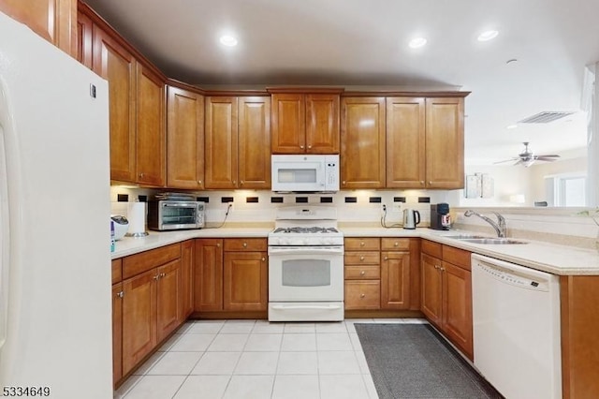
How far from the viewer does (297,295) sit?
8.82 ft

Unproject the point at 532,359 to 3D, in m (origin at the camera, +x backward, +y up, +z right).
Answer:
(-1.35, -0.79, 1.15)

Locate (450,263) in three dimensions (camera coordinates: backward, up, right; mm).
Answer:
(-2174, -511, 1206)

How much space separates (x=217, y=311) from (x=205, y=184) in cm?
134

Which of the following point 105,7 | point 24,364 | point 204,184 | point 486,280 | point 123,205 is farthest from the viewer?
point 204,184

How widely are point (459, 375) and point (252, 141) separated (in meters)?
2.74

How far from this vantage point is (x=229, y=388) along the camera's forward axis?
1769 mm

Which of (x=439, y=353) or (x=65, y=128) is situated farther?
(x=439, y=353)

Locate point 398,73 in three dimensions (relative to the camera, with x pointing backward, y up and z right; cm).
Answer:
(-309, 143, 112)

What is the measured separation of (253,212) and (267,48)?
5.81 ft

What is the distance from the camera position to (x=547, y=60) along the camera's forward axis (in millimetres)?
2779

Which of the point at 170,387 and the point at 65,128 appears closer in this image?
the point at 65,128

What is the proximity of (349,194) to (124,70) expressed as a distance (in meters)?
2.50

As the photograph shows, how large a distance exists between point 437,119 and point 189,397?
11.1 feet

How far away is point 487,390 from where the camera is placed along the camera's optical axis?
5.73 feet

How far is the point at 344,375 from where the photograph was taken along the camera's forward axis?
1.89m

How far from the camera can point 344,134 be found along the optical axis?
3066mm

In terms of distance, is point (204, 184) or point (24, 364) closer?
point (24, 364)

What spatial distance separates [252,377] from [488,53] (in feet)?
11.5

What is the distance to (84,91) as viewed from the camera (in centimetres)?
99

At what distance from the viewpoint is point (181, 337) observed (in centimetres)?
242

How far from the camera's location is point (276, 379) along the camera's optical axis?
1846 mm

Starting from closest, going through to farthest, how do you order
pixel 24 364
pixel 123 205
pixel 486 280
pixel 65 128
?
pixel 24 364 < pixel 65 128 < pixel 486 280 < pixel 123 205
